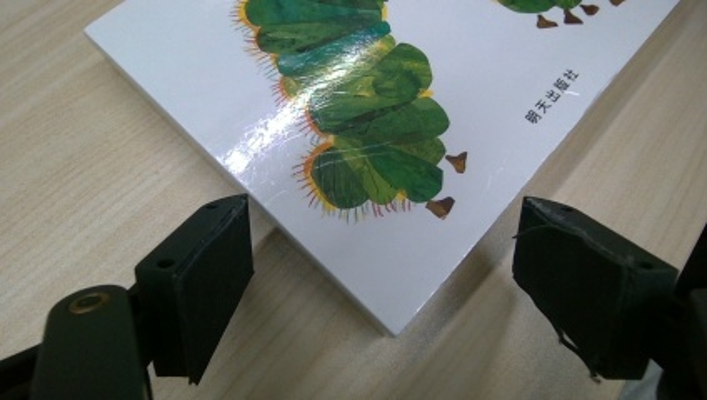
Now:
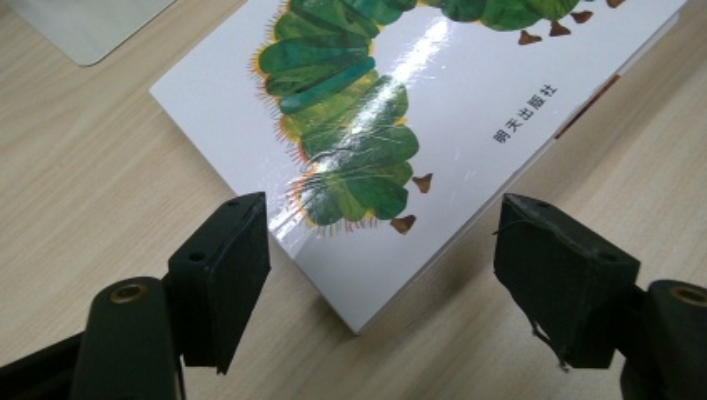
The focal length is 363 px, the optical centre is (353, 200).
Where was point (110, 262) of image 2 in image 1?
out of view
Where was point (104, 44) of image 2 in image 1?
out of view
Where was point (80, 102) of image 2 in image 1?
out of view
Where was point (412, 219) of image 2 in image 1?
moved
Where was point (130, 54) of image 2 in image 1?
out of view
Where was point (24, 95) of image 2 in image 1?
out of view
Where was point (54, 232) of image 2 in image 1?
out of view
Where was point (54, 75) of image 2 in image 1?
out of view
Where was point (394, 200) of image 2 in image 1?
moved
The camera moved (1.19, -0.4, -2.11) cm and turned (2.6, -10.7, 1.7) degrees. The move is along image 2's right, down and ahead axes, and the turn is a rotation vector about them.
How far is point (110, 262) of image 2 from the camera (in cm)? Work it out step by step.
Same point in image 1: out of view, so can't triangulate
Depth by eye ≈ 14.0 cm
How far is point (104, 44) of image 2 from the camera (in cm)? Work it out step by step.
Same point in image 1: out of view, so can't triangulate
Depth by eye ≈ 19.2 cm
